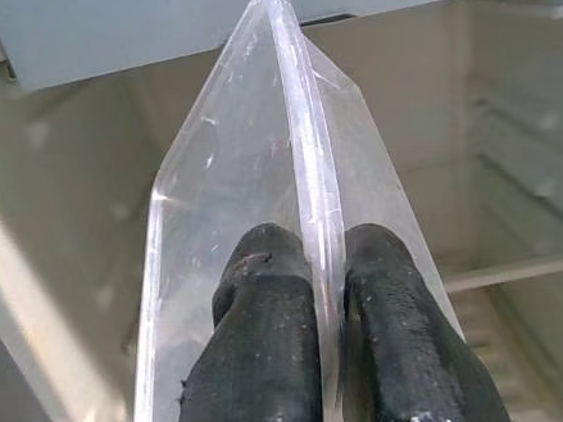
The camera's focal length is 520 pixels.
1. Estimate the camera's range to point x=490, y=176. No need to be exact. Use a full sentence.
From the lens, point x=490, y=176 is about 0.55 meters away.
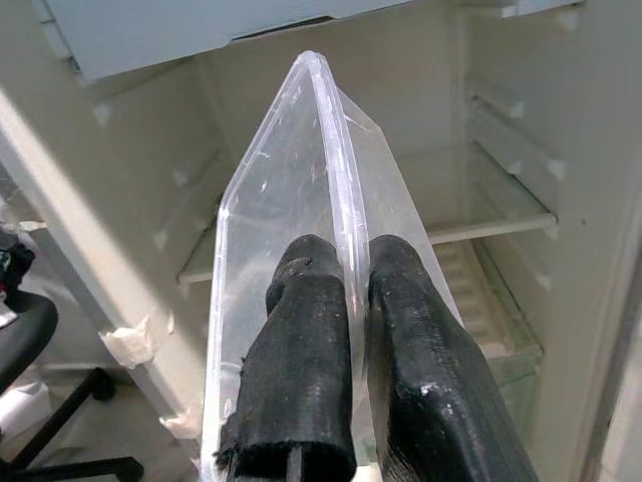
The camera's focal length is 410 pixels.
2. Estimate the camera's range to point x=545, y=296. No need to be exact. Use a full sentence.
From the lens, point x=545, y=296 is about 0.42 meters away.
